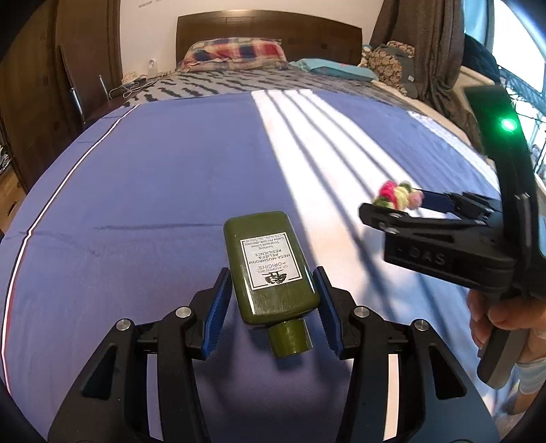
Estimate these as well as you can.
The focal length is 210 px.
Question: Camera distance of the spot at pixel (227, 152) (millimetres)? Return JSON.
Answer: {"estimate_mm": 286}

Question: Which one is more distant from the lens: the spot at pixel (435, 307) or the spot at pixel (399, 235)? Return JSON.
Answer: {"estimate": "spot at pixel (435, 307)"}

Question: How far from the dark green lotion bottle near (269, 266) is the spot at pixel (363, 77) (millimetres)? Return JSON.
Answer: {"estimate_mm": 1524}

Question: Range to the spot at pixel (277, 364) (millimetres)? Return JSON.
Answer: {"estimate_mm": 114}

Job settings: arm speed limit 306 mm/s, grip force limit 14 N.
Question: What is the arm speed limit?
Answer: 306 mm/s

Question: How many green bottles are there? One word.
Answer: One

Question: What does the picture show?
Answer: A black gripper reaches toward a dark green bottle with a white label over a bed with a dark blue cover, while a hand holds another black device on the right.

